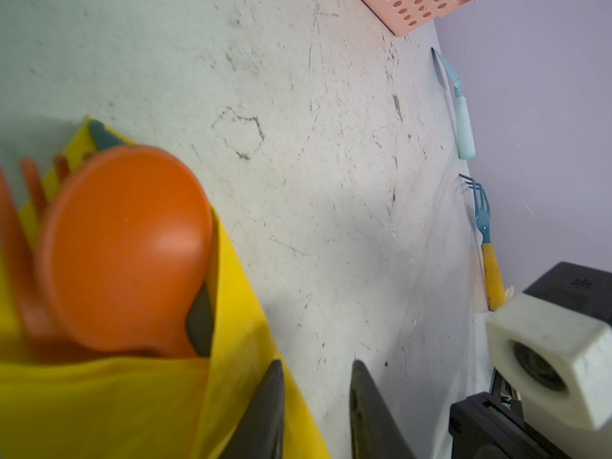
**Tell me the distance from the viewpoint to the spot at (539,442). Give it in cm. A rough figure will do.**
~13 cm

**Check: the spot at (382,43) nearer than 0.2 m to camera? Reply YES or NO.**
NO

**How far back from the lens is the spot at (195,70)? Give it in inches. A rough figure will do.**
~4 in

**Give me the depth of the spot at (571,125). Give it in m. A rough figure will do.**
~0.48 m

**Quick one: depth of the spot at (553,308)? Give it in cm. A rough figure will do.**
~9 cm

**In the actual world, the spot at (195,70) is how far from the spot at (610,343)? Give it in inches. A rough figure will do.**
~6 in

